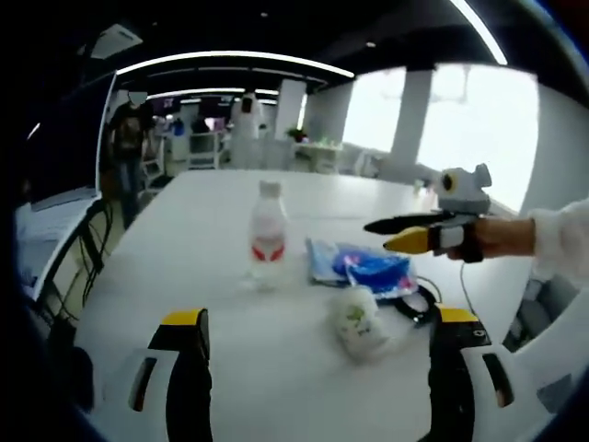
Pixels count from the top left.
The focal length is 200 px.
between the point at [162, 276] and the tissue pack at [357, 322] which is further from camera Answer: the point at [162, 276]
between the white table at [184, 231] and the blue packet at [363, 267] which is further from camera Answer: the white table
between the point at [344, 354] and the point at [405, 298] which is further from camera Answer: the point at [405, 298]
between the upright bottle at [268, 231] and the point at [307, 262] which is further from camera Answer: the point at [307, 262]
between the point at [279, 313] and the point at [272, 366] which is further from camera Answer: the point at [279, 313]
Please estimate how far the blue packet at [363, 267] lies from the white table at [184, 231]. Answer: about 41.7 centimetres
